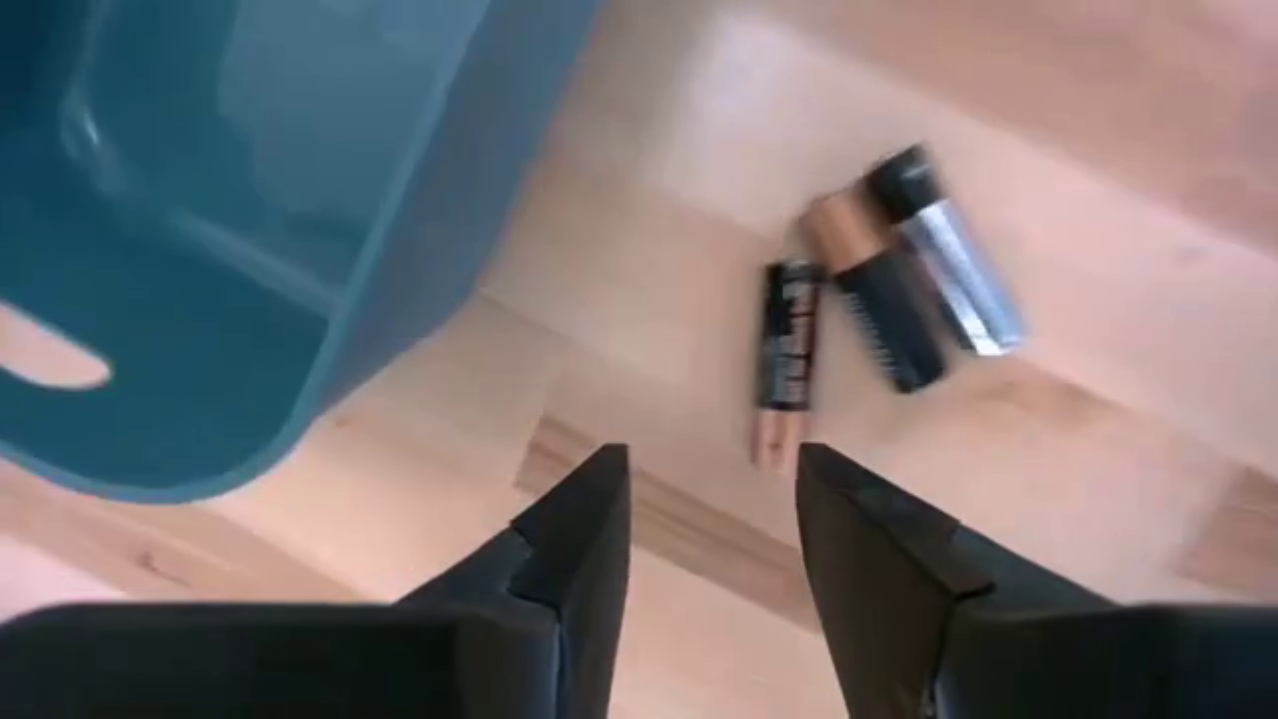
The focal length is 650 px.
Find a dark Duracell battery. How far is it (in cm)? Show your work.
Position in the image: (863, 266)
Opposite edges: (824, 198), (929, 385)
Size in pixels = √((929 - 824)² + (385 - 198)²) = 214 px
Physical size ≈ 4.8 cm
Depth = focal length · physical size / size in pixels = 650 · 4.8 / 214 = 14.6 cm
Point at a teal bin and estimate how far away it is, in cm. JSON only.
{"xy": [268, 150], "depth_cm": 16.2}
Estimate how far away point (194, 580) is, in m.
0.193
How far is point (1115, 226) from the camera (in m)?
0.147
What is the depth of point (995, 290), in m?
0.145
